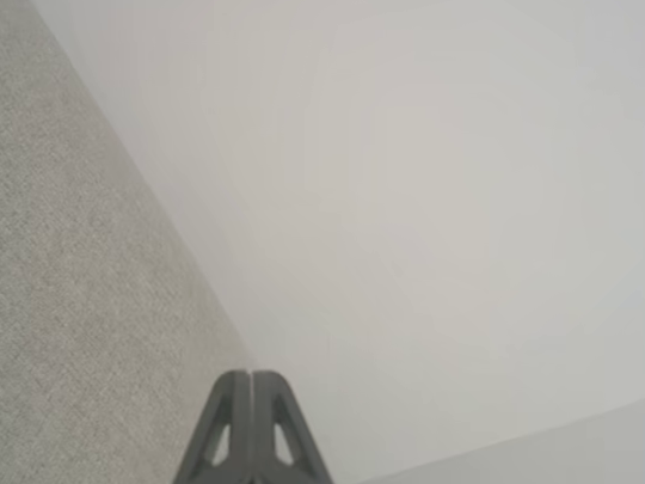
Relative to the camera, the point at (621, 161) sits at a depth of 0.673 m.
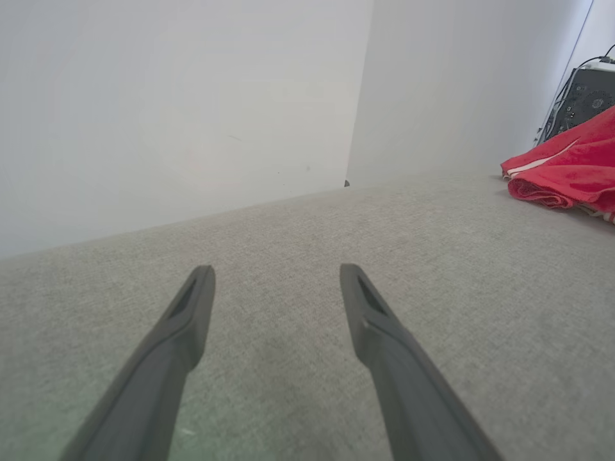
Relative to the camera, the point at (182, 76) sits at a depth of 0.406 m.
